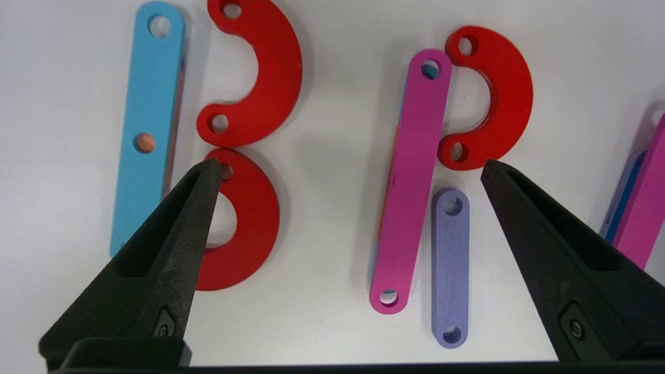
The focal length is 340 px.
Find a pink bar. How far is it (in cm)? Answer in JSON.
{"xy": [413, 177], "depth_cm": 16.0}
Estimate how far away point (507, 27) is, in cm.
16.5
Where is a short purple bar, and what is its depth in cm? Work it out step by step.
Location: (450, 265)
Endpoints: (431, 267), (469, 268)
Size in the image = sqrt((469 - 431)^2 + (268 - 267)^2) = 38 px
Physical size: about 2.0 cm
Depth = focal length * physical size / size in the image = 340 * 2.0 / 38 = 17.9 cm
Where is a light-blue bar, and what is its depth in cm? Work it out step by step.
Location: (148, 130)
Endpoints: (122, 127), (172, 133)
Size in the image = sqrt((172 - 122)^2 + (133 - 127)^2) = 50 px
Physical size: about 2.2 cm
Depth = focal length * physical size / size in the image = 340 * 2.2 / 50 = 15.0 cm
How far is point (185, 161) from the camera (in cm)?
16.3
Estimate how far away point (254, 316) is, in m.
0.177
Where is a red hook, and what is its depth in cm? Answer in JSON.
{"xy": [499, 98], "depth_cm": 16.2}
